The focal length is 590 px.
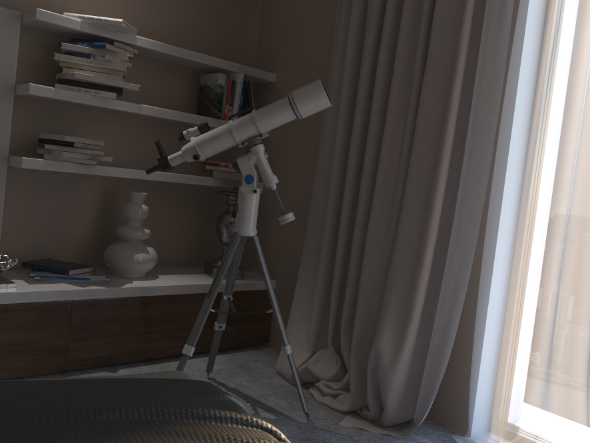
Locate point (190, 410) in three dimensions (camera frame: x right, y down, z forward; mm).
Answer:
(-163, 295, 942)

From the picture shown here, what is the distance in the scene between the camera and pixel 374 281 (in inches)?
101

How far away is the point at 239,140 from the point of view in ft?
7.92

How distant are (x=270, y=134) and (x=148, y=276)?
109 cm

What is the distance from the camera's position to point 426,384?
2.38 metres

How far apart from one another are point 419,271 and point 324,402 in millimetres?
768

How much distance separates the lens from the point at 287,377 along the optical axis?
2.87m

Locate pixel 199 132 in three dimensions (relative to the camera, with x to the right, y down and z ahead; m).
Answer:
(-0.41, -0.38, 2.54)

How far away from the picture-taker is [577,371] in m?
2.05

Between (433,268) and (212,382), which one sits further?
(212,382)

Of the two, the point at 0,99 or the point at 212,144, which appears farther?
the point at 0,99

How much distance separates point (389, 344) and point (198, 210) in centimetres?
162

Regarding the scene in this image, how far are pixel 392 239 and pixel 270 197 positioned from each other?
1.14m

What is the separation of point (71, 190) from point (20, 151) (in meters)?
0.30

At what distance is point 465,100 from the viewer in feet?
7.86

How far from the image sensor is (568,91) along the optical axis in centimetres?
209

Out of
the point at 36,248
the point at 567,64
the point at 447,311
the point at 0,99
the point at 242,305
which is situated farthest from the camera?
the point at 242,305

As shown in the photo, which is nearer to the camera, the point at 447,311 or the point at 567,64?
the point at 567,64

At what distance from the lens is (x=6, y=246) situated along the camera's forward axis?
2.92 m

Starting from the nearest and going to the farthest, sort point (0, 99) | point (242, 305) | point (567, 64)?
point (567, 64)
point (0, 99)
point (242, 305)

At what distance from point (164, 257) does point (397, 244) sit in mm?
1562

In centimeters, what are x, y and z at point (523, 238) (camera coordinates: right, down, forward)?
(87, 6, 216)

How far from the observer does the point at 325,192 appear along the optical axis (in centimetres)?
298
